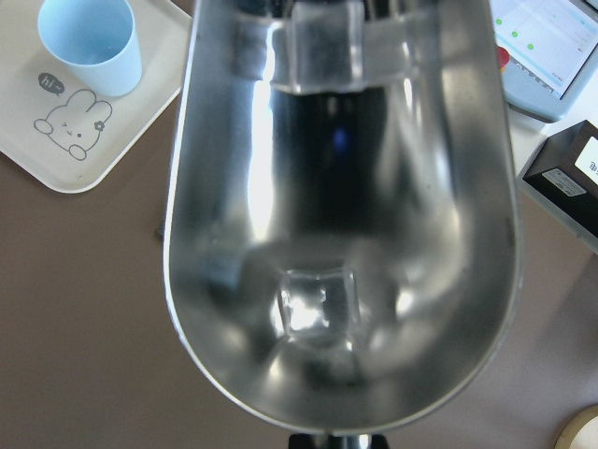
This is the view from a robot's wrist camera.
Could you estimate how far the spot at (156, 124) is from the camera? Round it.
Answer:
roughly 17 in
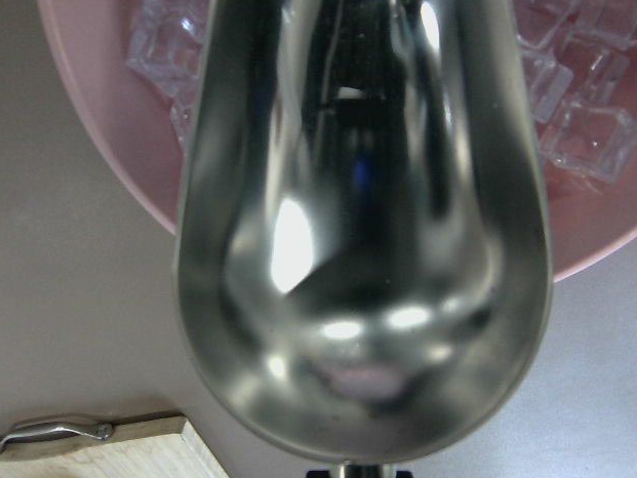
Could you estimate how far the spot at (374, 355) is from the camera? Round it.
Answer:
roughly 5 in
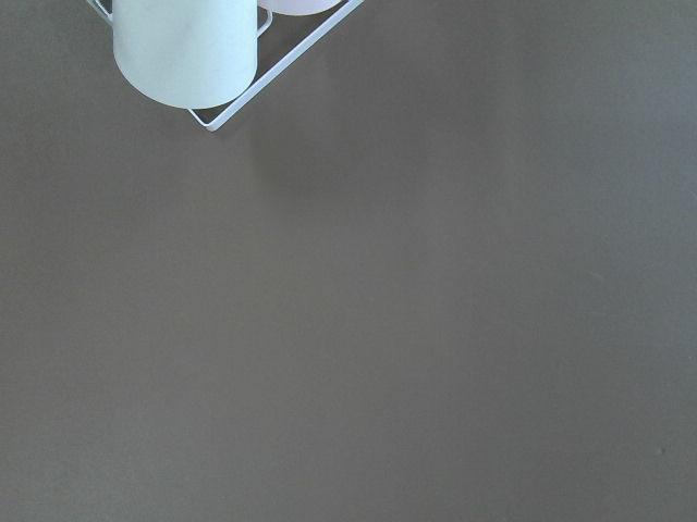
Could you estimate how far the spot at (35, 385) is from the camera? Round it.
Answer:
roughly 14 in
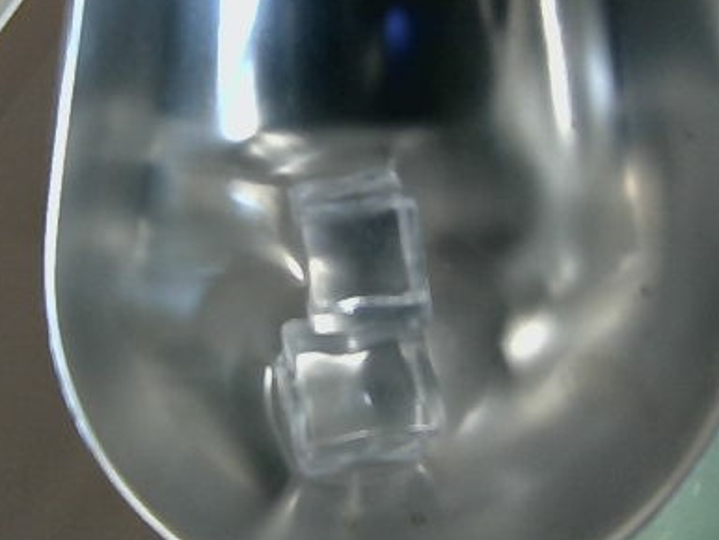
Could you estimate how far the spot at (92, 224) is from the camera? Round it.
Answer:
roughly 7 in
